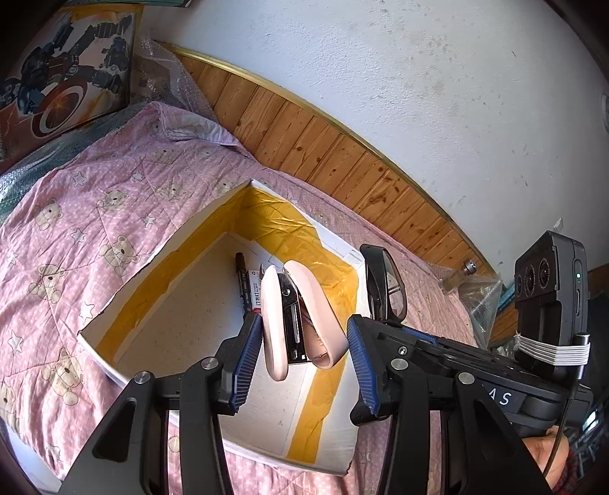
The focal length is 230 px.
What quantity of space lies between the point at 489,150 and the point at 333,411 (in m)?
0.88

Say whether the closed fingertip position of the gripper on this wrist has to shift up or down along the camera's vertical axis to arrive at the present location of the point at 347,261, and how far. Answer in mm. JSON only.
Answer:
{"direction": "up", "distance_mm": 29}

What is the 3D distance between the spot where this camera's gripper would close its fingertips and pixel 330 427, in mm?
145

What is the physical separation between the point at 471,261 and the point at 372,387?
97.7 centimetres

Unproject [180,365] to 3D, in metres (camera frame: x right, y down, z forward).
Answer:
(-0.143, 0.123, 0.222)

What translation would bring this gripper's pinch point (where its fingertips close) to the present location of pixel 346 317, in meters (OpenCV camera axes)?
(0.058, 0.047, 0.181)

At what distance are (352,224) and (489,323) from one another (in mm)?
953

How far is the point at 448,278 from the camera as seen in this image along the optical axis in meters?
0.87

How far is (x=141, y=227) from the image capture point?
29.9 cm

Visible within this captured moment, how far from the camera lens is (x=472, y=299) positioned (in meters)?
0.97

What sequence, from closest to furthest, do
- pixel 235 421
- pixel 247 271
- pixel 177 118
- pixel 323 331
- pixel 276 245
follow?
pixel 323 331 < pixel 235 421 < pixel 247 271 < pixel 276 245 < pixel 177 118

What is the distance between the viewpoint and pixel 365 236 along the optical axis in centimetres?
73.1

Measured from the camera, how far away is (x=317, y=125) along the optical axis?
1.919 ft

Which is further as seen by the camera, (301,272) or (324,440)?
(324,440)

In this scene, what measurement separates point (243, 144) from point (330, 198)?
1.062ft

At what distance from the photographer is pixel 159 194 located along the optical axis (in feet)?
1.19

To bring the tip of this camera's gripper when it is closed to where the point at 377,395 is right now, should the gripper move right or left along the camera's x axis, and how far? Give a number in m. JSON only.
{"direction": "right", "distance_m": 0.024}

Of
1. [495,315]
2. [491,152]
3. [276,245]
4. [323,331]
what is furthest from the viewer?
[495,315]

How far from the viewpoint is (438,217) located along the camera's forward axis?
74.4 centimetres

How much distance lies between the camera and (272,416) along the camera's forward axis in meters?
0.24

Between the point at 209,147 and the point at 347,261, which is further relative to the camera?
the point at 209,147

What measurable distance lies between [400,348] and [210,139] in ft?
2.23

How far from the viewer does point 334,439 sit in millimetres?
168

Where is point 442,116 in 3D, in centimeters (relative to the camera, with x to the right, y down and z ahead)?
(41.5, -42.9, 52.0)

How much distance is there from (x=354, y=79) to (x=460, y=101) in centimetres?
34.1

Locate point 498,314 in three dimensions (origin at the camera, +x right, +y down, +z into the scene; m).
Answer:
(1.114, 0.324, 0.977)

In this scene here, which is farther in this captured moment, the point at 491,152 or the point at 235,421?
the point at 491,152
